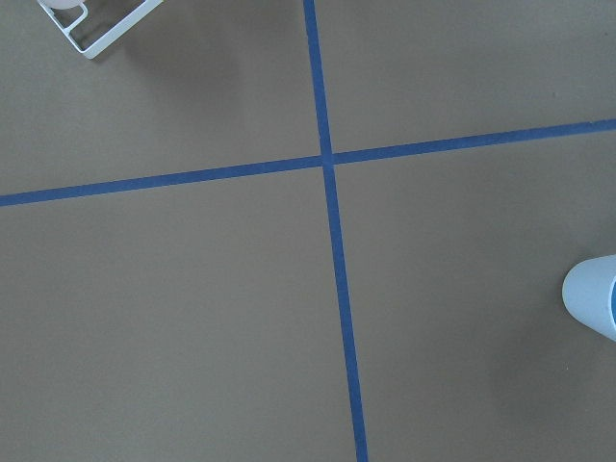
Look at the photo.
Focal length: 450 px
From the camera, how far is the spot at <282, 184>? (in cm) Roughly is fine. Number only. 40
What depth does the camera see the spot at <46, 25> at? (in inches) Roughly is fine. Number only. 16
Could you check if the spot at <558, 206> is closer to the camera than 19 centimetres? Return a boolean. false
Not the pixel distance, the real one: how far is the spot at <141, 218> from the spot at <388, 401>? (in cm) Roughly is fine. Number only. 27
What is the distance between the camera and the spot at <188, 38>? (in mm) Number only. 404
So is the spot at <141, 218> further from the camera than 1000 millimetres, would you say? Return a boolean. false
